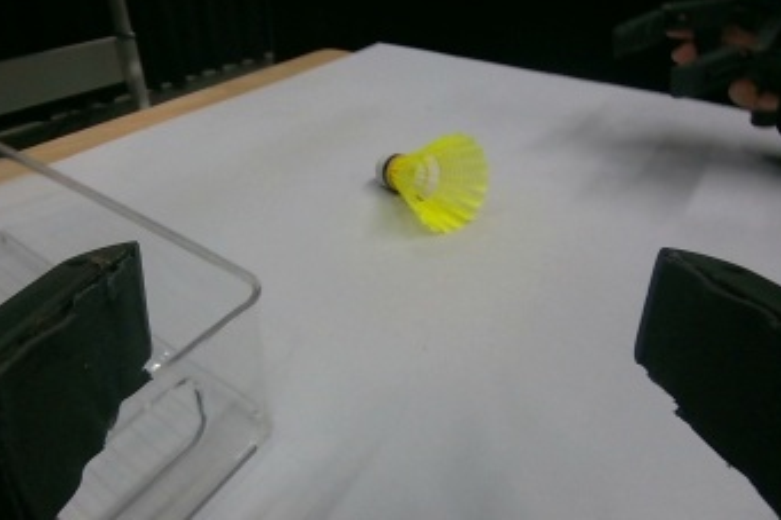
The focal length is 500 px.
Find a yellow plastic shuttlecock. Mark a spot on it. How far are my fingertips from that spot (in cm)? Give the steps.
Where the fingertips would meet: pixel (388, 278), depth ≈ 11.4 cm
Yellow plastic shuttlecock: pixel (436, 175), depth ≈ 34.6 cm
Forward = object depth - fingertip depth = 34.6 - 11.4 = 23.2 cm
Right of the fingertips ≈ 5.3 cm
Down from the fingertips ≈ -5.6 cm
Straight-line distance = √(forward² + right² + down²) = √(23.2² + 5.3² + (-5.6)²) = 24.4 cm
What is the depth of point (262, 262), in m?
0.305
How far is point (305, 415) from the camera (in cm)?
21.8
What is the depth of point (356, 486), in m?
0.193
